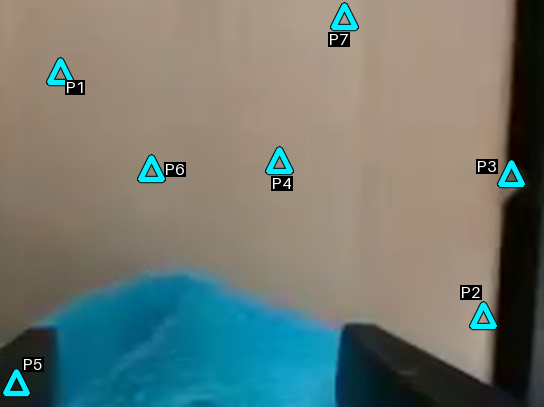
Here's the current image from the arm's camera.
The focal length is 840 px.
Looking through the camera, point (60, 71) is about 6.5 inches away.
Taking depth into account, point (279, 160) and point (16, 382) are 4.7 inches apart.
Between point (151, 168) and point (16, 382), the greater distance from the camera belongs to point (151, 168).
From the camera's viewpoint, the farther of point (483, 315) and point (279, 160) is point (483, 315).
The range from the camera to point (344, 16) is 7.8 inches.
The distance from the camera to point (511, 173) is 9.2 inches.
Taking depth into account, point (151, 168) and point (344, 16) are 2.3 inches apart.
